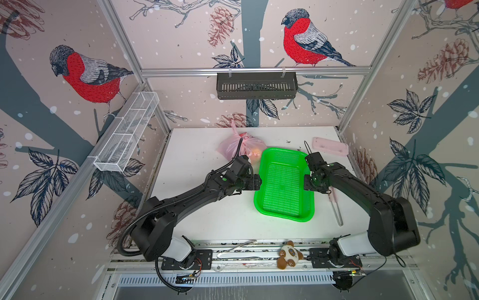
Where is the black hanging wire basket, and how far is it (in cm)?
(230, 85), 97.4 cm
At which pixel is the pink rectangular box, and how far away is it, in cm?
(334, 147), 110.6 cm
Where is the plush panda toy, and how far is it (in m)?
(289, 255), 0.730 m
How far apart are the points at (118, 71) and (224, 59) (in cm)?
49.8
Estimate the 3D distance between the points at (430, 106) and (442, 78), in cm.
9.4
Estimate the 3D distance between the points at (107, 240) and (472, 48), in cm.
141.0
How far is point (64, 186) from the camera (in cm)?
57.1
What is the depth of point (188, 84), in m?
1.038
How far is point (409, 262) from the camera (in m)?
0.742
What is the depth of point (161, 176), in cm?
102.2
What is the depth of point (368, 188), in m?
0.516
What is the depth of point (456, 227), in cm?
57.7
